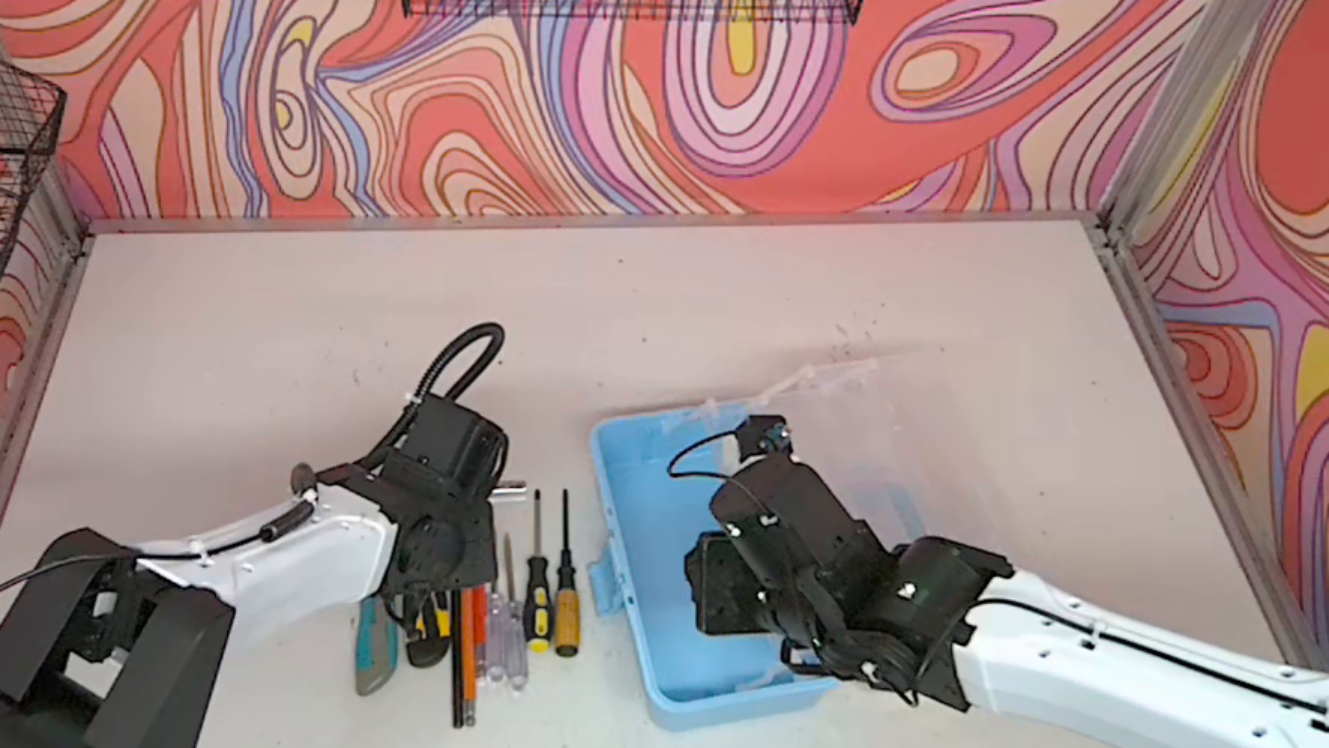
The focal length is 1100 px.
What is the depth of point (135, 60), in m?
1.121
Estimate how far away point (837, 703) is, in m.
0.893
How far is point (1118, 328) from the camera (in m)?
1.159
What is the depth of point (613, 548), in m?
0.901
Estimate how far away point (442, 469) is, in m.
0.751
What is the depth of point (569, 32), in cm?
111.0
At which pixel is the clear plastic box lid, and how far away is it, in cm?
(867, 428), 95.8 cm
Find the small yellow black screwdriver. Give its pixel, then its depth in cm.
(538, 568), 95.7 cm
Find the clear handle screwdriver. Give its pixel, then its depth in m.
(508, 622), 0.925 m
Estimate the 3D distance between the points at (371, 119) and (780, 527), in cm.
71.6
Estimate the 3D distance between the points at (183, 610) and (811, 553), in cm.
34.2
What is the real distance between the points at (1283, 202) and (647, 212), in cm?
62.1
